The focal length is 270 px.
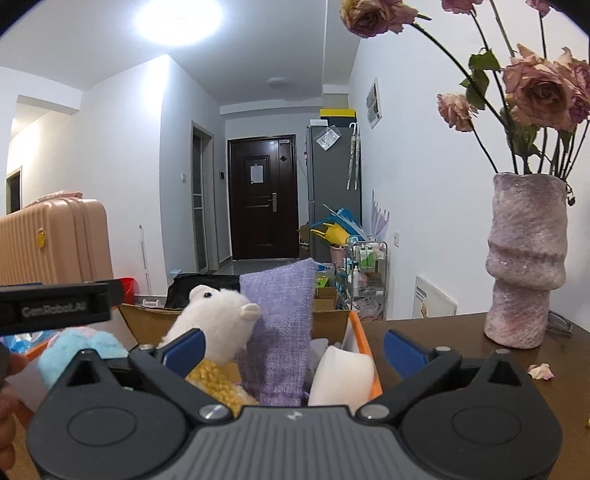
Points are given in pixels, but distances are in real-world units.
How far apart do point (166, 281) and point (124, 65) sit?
8.313 ft

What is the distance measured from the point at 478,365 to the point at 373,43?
2310mm

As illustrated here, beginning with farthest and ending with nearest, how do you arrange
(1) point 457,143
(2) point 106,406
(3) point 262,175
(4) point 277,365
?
(3) point 262,175 → (1) point 457,143 → (4) point 277,365 → (2) point 106,406

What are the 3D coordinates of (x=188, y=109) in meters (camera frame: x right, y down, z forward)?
(-1.332, -1.949, 2.812)

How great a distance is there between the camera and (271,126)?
4.191 m

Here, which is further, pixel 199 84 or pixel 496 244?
pixel 199 84

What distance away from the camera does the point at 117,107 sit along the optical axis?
7.098ft

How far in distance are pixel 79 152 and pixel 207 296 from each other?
3511mm

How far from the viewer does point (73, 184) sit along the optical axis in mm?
2357

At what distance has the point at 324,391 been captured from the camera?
0.579 ft

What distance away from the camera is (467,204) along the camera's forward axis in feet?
2.575

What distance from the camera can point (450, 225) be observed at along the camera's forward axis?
3.039 feet

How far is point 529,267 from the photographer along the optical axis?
0.832ft

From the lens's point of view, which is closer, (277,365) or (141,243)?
(277,365)

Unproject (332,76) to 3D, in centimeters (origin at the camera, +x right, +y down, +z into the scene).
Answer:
(45.5, -235.5, 279.8)

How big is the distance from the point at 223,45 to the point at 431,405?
322.4cm

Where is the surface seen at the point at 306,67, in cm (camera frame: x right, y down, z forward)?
(14.0, -249.2, 276.6)

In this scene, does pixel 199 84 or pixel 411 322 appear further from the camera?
pixel 199 84

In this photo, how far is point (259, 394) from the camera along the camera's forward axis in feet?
0.688

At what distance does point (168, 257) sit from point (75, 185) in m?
1.582

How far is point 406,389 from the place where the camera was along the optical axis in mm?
65

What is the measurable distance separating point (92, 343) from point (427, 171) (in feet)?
4.218

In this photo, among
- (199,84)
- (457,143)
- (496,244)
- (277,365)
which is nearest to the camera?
(277,365)
